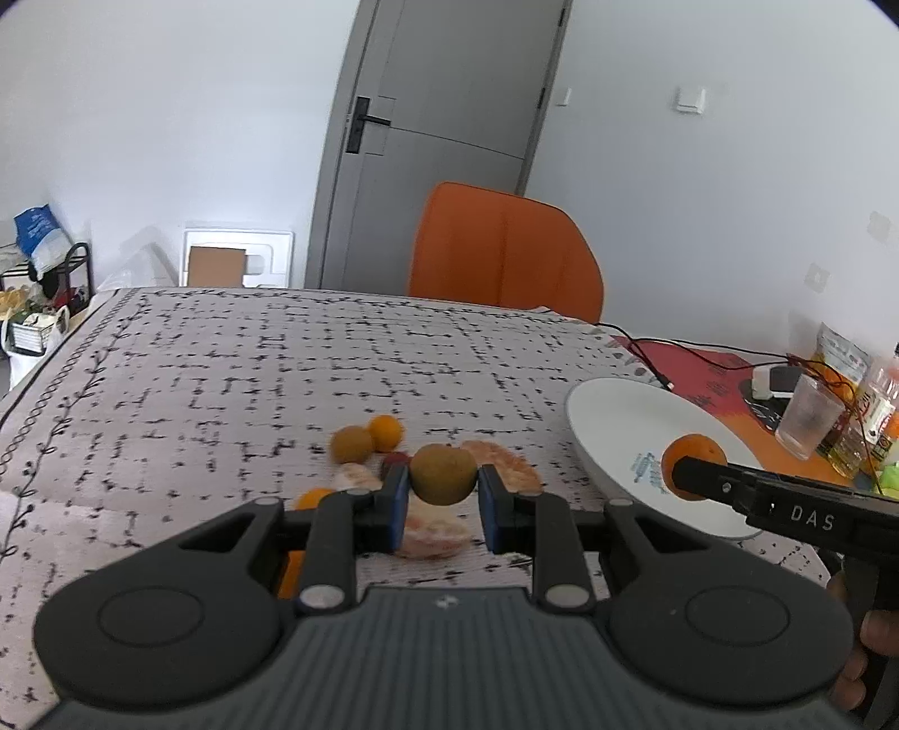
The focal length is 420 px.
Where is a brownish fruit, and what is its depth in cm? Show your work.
Pixel: (351, 445)
Opposite edges: (329, 445), (372, 444)
Size in the image = sqrt((372 - 329)**2 + (445 - 444)**2) = 43 px
True size ~ 2.7 cm
Distance from the camera = focal length * true size / size in the image = 420 * 2.7 / 43 = 26.4 cm
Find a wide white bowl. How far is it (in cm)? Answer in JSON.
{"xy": [622, 421], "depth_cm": 36.0}
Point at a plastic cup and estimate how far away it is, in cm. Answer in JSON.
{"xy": [803, 419], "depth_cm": 42.1}
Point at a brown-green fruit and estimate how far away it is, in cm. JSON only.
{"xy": [444, 472], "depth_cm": 13.9}
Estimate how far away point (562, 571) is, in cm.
6.6
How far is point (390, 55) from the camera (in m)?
1.263
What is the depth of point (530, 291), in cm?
89.3
